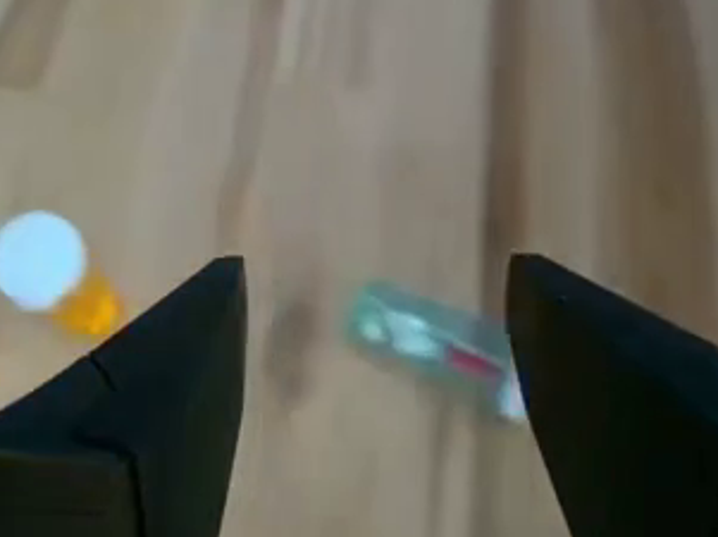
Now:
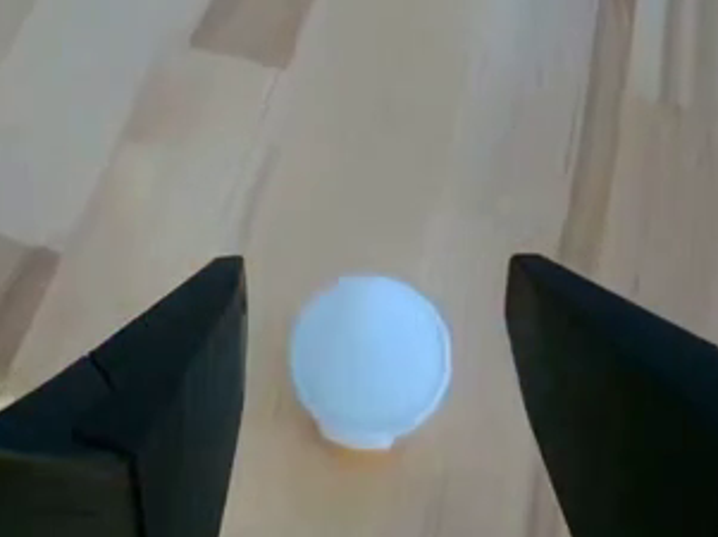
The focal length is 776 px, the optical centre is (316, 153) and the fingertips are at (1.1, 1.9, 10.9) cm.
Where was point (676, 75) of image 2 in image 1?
[306, 64]
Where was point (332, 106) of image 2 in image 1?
[71, 114]
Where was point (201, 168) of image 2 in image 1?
out of view
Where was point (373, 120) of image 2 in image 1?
[98, 120]
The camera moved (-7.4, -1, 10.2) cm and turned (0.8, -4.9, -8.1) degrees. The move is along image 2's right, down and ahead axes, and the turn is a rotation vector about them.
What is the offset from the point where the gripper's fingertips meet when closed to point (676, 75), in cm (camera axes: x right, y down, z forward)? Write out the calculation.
Match in image 1: (306, 64)
Lens distortion: small
Corrected for the turn = (306, 64) rotated by (-0.8, 4.9, 8.1) degrees = (384, 79)
Shift in x = 384 - 676 = -292 px
Pixels from centre = 384 - 316 = 68 px
Depth = (focal length * move right - pixels from centre * move ahead) / shift = (776 * (-7.4) - 68 * 10.2) / (-292) = (-5742.4 - 693.6) / (-292) = -6436 / (-292) = 22.0 cm
Right of the camera = (x - centre x) * depth / focal length = (676 - 316) * 22.0 / 776 = 10.2 cm
Down from the camera = (y - centre y) * depth / focal length = (75 - 153) * 22.0 / 776 = -2.2 cm
From the fingertips = (right, down, depth) - fingertips = (10.2, -2.2, 22.0) - (1.1, 1.9, 10.9) = (9.1, -4.1, 11.1) cm
Is that point where the fingertips would close? no
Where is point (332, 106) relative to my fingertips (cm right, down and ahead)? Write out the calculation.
Match in image 1: (71, 114)
Lens distortion: small
Corrected for the turn = (71, 114) rotated by (-0.8, 4.9, 8.1) degrees = (149, 97)
Shift in x = 149 - 332 = -183 px
Pixels from centre = 149 - 316 = -167 px
Depth = (focal length * move right - pixels from centre * move ahead) / shift = (776 * (-7.4) - (-167) * 10.2) / (-183) = (-5742.4 - (-1703.4)) / (-183) = -4039 / (-183) = 22.1 cm
Right of the camera = (x - centre x) * depth / focal length = (332 - 316) * 22.1 / 776 = 0.5 cm
Down from the camera = (y - centre y) * depth / focal length = (106 - 153) * 22.1 / 776 = -1.3 cm
From the fingertips = (right, down, depth) - fingertips = (0.5, -1.3, 22.1) - (1.1, 1.9, 10.9) = (-0.6, -3.2, 11.2) cm
Is that point where the fingertips would close? no
